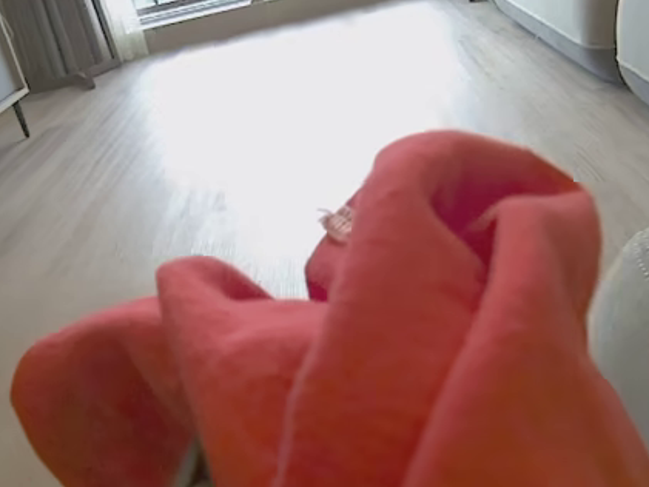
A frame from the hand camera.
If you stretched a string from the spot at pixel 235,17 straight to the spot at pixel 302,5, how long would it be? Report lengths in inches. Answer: approx. 12.8 in
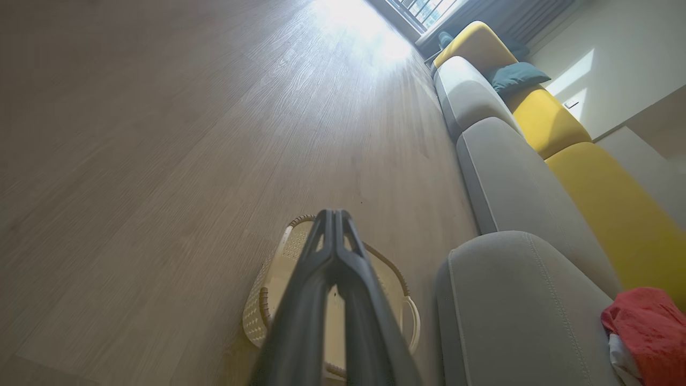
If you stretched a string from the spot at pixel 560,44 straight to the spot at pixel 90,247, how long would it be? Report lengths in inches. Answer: approx. 150.4 in
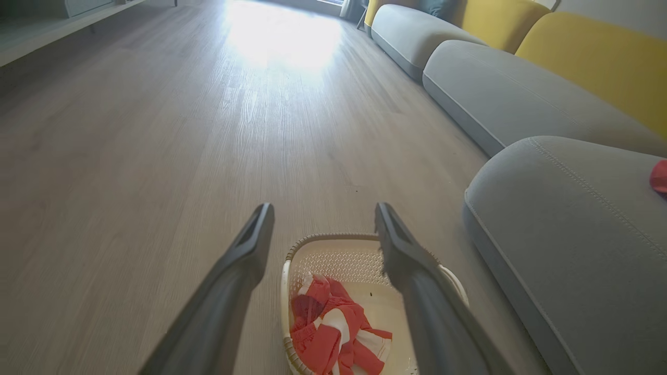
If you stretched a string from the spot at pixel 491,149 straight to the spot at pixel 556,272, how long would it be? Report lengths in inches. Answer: approx. 31.9 in
